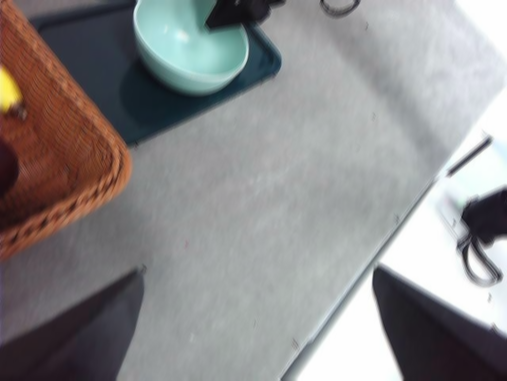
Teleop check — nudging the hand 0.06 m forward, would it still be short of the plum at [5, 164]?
yep
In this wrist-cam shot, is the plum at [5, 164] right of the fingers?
nope
